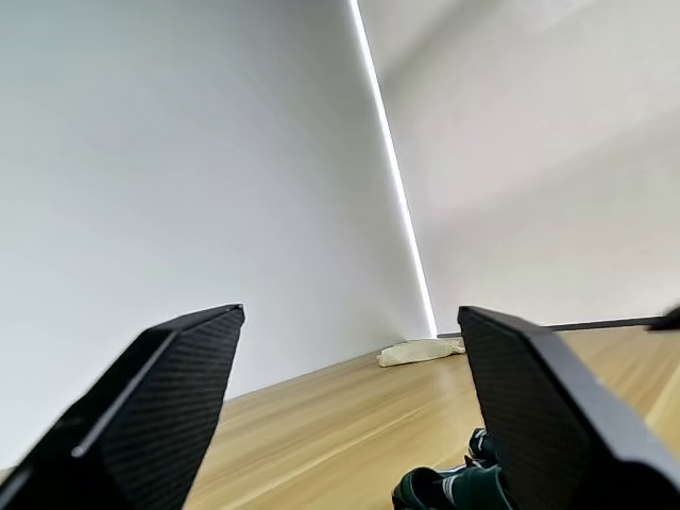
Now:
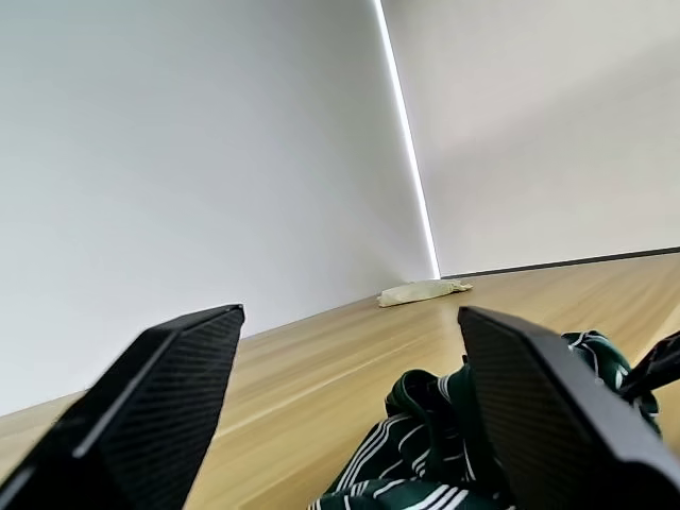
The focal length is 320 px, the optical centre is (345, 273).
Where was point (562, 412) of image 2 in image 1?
on the gripper
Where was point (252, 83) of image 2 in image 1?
[264, 155]
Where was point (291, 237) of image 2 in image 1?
[293, 295]
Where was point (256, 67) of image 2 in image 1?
[269, 142]
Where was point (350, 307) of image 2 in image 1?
[348, 366]
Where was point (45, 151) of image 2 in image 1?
[66, 212]
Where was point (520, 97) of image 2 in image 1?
[506, 174]
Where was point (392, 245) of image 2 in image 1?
[390, 304]
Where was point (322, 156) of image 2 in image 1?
[325, 220]
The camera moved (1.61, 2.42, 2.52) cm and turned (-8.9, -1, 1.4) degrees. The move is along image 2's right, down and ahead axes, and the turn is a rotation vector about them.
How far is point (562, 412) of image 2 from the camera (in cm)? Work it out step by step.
Same point in image 1: it moves with the camera, so can't triangulate
Depth ≈ 5.3 cm
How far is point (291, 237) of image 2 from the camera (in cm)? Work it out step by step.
Same point in image 1: (293, 295)
Lens distortion: small
Corrected for the turn = (293, 295) rotated by (8.9, 1, -1.4) degrees = (299, 246)
Parallax in y = 246 − 237 = 9 px, too small to triangulate
Depth ≈ 87.9 cm
